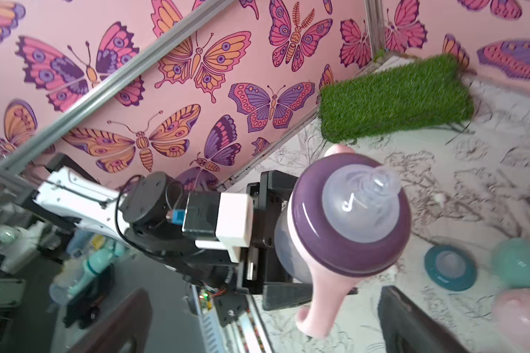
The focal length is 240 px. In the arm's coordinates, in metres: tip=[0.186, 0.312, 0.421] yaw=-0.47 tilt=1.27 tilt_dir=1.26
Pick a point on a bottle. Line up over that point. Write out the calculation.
Bottle: pixel (350, 221)
Spot straight below the gripper: below the picture
Offset right in the picture ≈ 0.037 m
Offset up in the picture ≈ 0.035 m
Picture right, in the arm's axes = (cos(yaw), sin(yaw)) = (cos(-0.47), sin(-0.47)) = (0.892, -0.453)
Picture up, in the arm's axes = (-sin(yaw), cos(yaw)) = (0.453, 0.892)
Move = offset right × picture right + offset up × picture up = 0.037 × (0.892, -0.453) + 0.035 × (0.453, 0.892) = (0.049, 0.014) m
Target = tip + move = (0.186, 0.312) + (0.049, 0.014) = (0.235, 0.326) m
Distance to move = √(0.049² + 0.014²) = 0.051 m
Lined up already (within 0.02 m)? 0.051 ≥ 0.02, so no
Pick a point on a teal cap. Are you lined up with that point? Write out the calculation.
Teal cap: pixel (525, 264)
Spot straight below the gripper: below the picture
Offset right in the picture ≈ 0.224 m
Offset up in the picture ≈ 0.114 m
Picture right, in the arm's axes = (cos(yaw), sin(yaw)) = (cos(-0.47), sin(-0.47)) = (0.892, -0.453)
Picture up, in the arm's axes = (-sin(yaw), cos(yaw)) = (0.453, 0.892)
Move = offset right × picture right + offset up × picture up = 0.224 × (0.892, -0.453) + 0.114 × (0.453, 0.892) = (0.251, 0.000) m
Target = tip + move = (0.186, 0.312) + (0.251, 0.000) = (0.437, 0.312) m
Distance to move = √(0.251² + 0.000²) = 0.251 m
Lined up (within 0.02 m)? 0.251 ≥ 0.02, so no
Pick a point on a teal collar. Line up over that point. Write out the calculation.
Teal collar: pixel (449, 267)
Spot straight below the gripper: below the picture
Offset right in the picture ≈ 0.139 m
Offset up in the picture ≈ 0.129 m
Picture right, in the arm's axes = (cos(yaw), sin(yaw)) = (cos(-0.47), sin(-0.47)) = (0.892, -0.453)
Picture up, in the arm's axes = (-sin(yaw), cos(yaw)) = (0.453, 0.892)
Move = offset right × picture right + offset up × picture up = 0.139 × (0.892, -0.453) + 0.129 × (0.453, 0.892) = (0.182, 0.052) m
Target = tip + move = (0.186, 0.312) + (0.182, 0.052) = (0.368, 0.364) m
Distance to move = √(0.182² + 0.052²) = 0.189 m
Lined up already (within 0.02 m)? 0.189 ≥ 0.02, so no
